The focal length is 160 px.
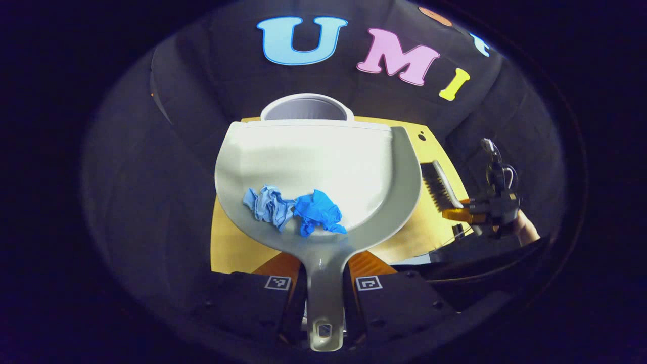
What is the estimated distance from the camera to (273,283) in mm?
67

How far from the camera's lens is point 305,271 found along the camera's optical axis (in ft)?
0.32

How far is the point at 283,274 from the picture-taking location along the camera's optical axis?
0.278 feet

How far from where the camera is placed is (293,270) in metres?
0.09

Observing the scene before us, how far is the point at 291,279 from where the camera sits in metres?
0.07

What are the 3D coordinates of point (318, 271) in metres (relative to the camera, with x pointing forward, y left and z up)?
(0.096, 0.003, -0.067)

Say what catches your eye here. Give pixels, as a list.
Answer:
- dustpan (313, 156)

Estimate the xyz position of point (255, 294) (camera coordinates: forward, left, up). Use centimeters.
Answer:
(5.4, 3.2, -5.9)

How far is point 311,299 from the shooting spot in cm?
7.6

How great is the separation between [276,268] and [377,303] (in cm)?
6.9

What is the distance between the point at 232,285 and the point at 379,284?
0.249 ft

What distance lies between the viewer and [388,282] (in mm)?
66

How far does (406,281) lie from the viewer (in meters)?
0.06
